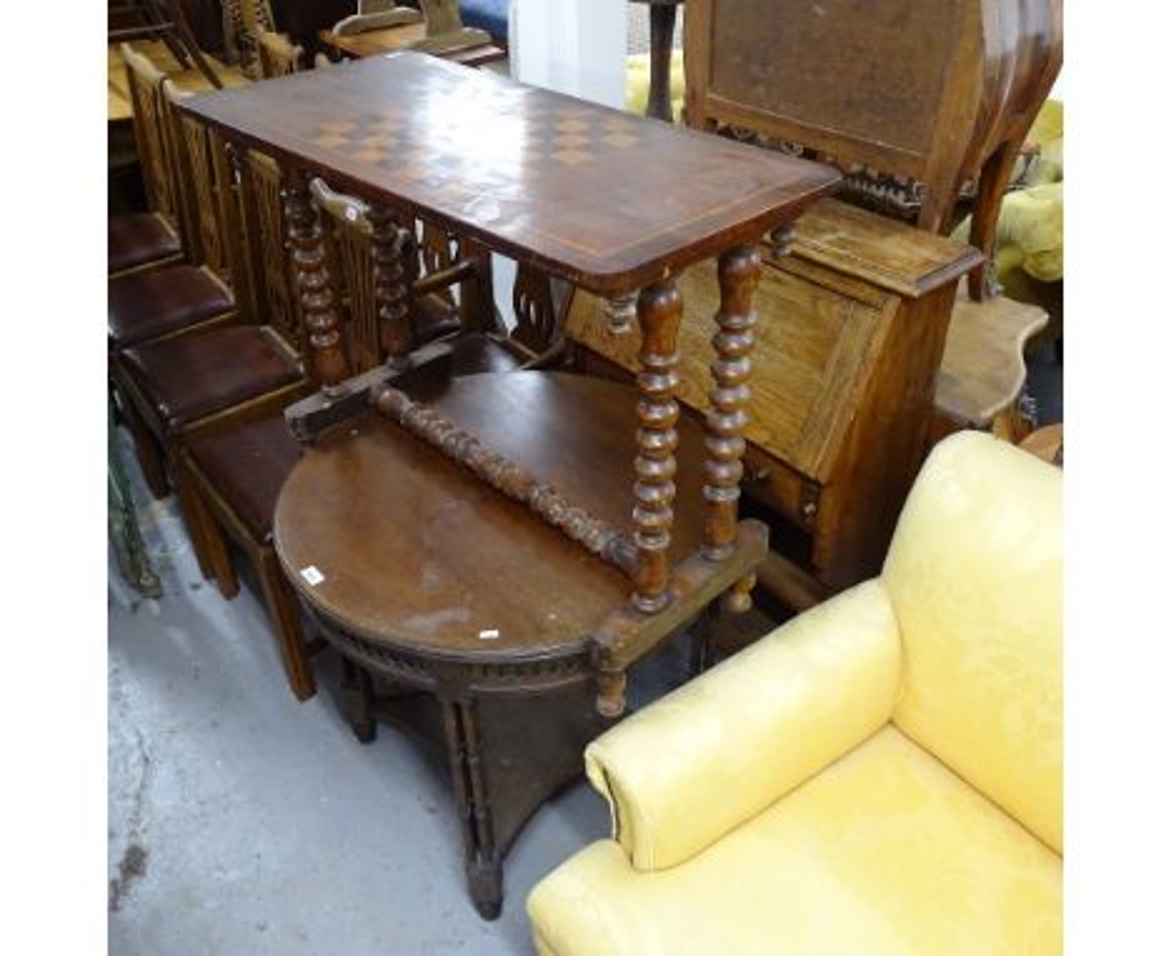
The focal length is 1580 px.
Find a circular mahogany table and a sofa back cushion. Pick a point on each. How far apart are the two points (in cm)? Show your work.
Circular mahogany table: pixel (476, 584), depth ~ 218.8 cm
Sofa back cushion: pixel (984, 624), depth ~ 206.6 cm
Offset across the image ~ 67.3 cm
Depth offset = 218.8 - 206.6 = 12.2 cm
Total distance = sqrt(offset across the image**2 + depth offset**2) = sqrt(67.3**2 + 12.2**2) = 68.4 cm
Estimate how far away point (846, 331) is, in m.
2.259
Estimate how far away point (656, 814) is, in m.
2.005
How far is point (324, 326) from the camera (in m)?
2.468
